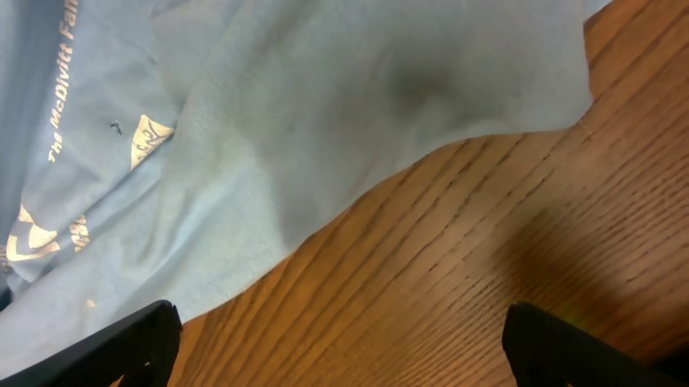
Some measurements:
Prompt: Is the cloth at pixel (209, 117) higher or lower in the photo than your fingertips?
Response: Higher.

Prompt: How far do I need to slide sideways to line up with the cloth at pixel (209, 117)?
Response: 63 millimeters to the left.

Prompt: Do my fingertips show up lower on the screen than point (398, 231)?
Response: Yes.

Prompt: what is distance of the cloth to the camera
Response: 164 millimeters.

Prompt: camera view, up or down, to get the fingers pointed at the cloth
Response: Up.

